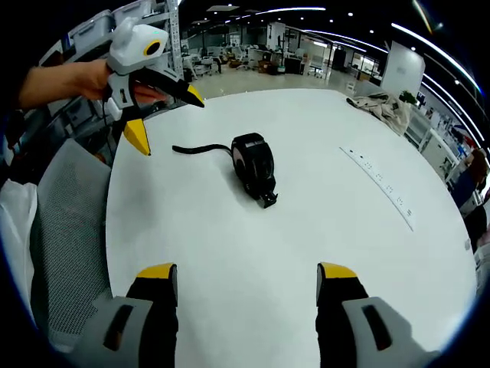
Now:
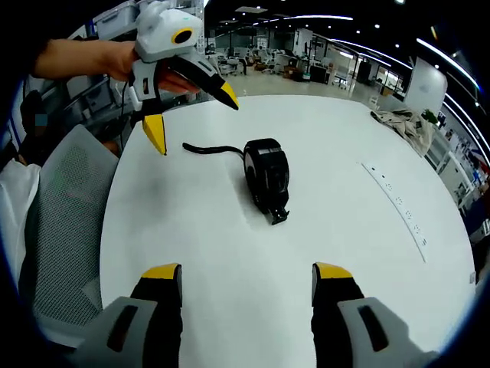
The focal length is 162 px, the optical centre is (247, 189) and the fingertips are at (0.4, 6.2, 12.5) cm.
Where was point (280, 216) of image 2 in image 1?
[270, 199]
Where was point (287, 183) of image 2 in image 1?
[273, 170]
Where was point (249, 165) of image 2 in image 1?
[237, 159]
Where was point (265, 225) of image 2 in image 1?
[258, 209]
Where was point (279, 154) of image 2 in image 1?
[263, 145]
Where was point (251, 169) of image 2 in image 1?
[240, 162]
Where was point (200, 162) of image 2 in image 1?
[190, 161]
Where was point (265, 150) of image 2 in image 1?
[250, 143]
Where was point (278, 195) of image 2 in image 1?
[266, 181]
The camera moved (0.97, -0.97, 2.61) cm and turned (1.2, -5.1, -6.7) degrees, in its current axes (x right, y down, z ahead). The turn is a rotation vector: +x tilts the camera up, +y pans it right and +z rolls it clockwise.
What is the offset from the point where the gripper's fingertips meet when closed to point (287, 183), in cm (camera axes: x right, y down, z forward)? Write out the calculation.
Same point in image 1: (273, 170)
Lens distortion: small
Corrected for the turn = (273, 170) rotated by (-1.2, 5.1, 6.7) degrees = (290, 177)
Parallax in y = 177 - 183 = -6 px, too small to triangulate
Depth ≈ 20.6 cm
Right of the camera = (x - centre x) · depth / focal length = (287 - 247) · 20.6 / 162 = 5.1 cm
Down from the camera = (y - centre y) · depth / focal length = (183 - 189) · 20.6 / 162 = -0.8 cm
Offset = (right, down, depth) - fingertips = (5.1, -0.8, 20.6) - (0.4, 6.2, 12.5) = (4.7, -7.0, 8.1) cm
Between the fingers? no
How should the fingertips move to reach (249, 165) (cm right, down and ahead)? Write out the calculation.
Same point in image 1: (237, 159)
Lens distortion: small
Corrected for the turn = (237, 159) rotated by (-1.2, 5.1, 6.7) degrees = (255, 162)
Parallax in x = 255 - 249 = 6 px, too small to triangulate
Depth ≈ 22.7 cm
Right of the camera = (x - centre x) · depth / focal length = (249 - 247) · 22.7 / 162 = 0.3 cm
Down from the camera = (y - centre y) · depth / focal length = (165 - 189) · 22.7 / 162 = -3.4 cm
Offset = (right, down, depth) - fingertips = (0.3, -3.4, 22.7) - (0.4, 6.2, 12.5) = (-0.1, -9.6, 10.2) cm
Between the fingers? no
